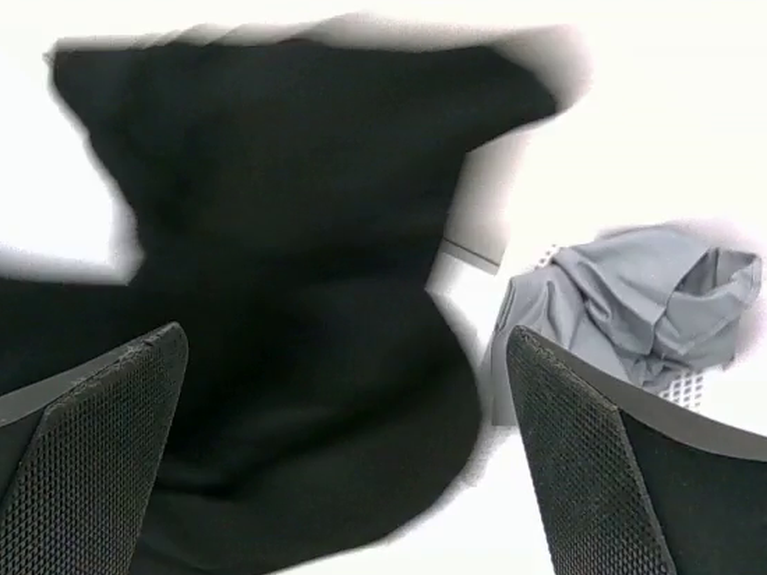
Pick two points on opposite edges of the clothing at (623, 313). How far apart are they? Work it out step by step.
True span ≈ 26.9 cm
Endpoints: (492, 343), (760, 283)
Span in the image = sqrt((760 - 492)^2 + (343 - 283)^2) = 275 px
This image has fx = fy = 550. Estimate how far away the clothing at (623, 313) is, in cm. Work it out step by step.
Distance = focal length * true span / span in the image = 550 * 26.9 / 275 = 53.8 cm
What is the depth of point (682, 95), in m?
0.47
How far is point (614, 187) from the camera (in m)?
0.57
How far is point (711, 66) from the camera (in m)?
0.44
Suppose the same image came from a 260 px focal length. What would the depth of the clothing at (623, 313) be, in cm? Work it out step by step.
Distance = focal length * true span / span in the image = 260 * 26.9 / 275 = 25.4 cm
